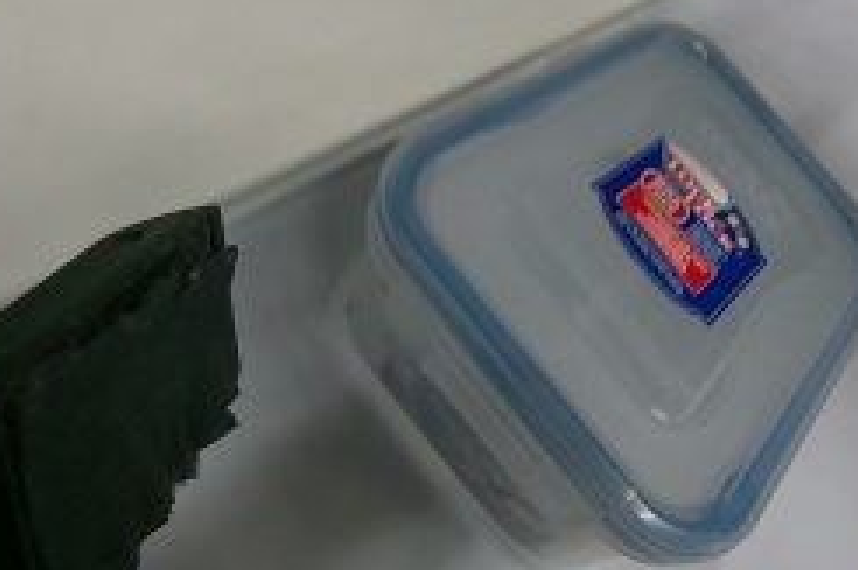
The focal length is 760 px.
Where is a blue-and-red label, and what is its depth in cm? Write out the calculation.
Position in the image: (677, 222)
Opposite edges: (620, 165), (744, 288)
Apparent size = sqrt((744 - 620)**2 + (288 - 165)**2) = 175 px
True size ~ 3.7 cm
Depth = focal length * true size / apparent size = 760 * 3.7 / 175 = 16.1 cm
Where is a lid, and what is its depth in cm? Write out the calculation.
Position in the image: (635, 246)
Opposite edges: (513, 95), (793, 444)
Apparent size = sqrt((793 - 513)**2 + (444 - 95)**2) = 447 px
True size ~ 8.8 cm
Depth = focal length * true size / apparent size = 760 * 8.8 / 447 = 15.0 cm
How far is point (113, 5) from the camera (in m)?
0.16
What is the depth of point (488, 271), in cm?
13.0
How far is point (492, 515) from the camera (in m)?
0.16
